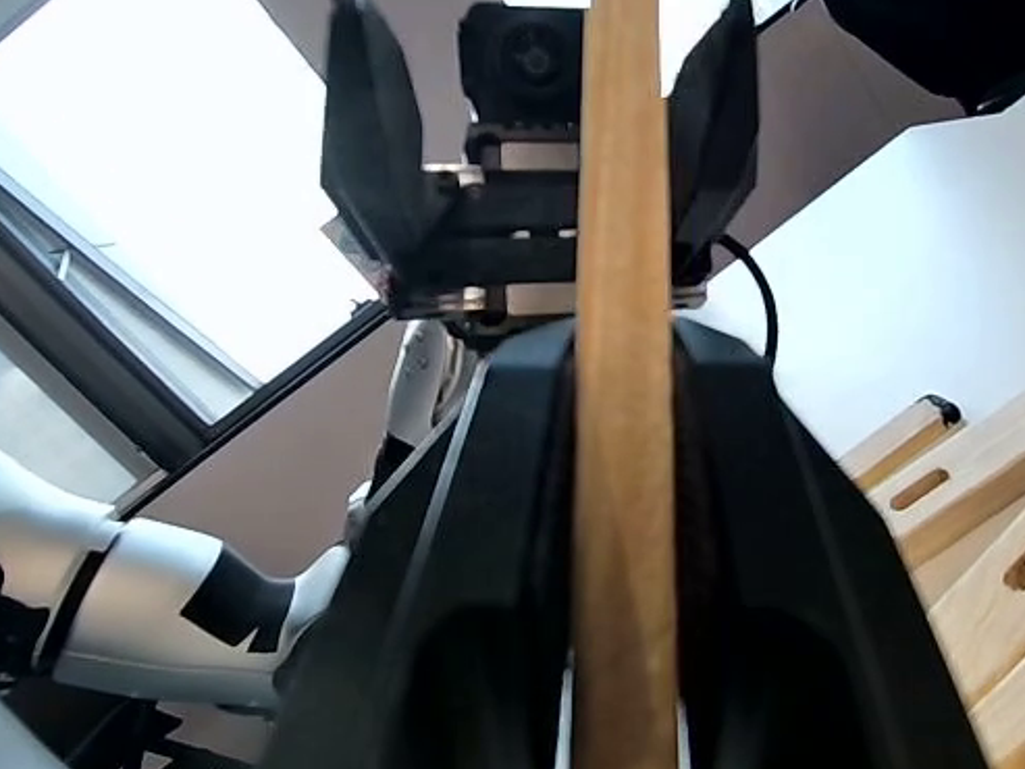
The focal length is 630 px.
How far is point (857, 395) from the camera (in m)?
0.435
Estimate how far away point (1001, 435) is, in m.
0.301
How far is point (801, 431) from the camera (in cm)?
6.9
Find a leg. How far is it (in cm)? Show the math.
Position in the image: (624, 310)
Opposite edges: (574, 339), (670, 339)
Apparent size = 670 − 574 = 96 px
Real size ≈ 1.2 cm
Distance = focal length × real size ÷ apparent size = 630 × 1.2 ÷ 96 = 7.9 cm
